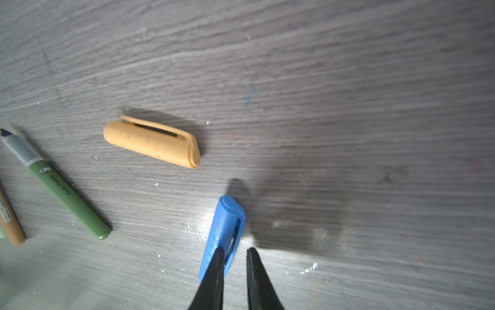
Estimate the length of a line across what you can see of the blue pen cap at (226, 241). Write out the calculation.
Real size: about 1.7 cm
Edge pixels: (208, 237), (238, 245)
Apparent size = sqrt((238 - 208)^2 + (245 - 237)^2) = 31 px
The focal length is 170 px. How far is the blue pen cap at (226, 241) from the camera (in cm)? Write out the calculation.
Distance = focal length * real size / apparent size = 170 * 1.7 / 31 = 9.3 cm
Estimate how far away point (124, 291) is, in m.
0.165
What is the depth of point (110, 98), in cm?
10.7
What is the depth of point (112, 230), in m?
0.144
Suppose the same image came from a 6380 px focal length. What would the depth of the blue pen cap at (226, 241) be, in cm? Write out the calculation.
Distance = focal length * real size / apparent size = 6380 * 1.7 / 31 = 349.9 cm
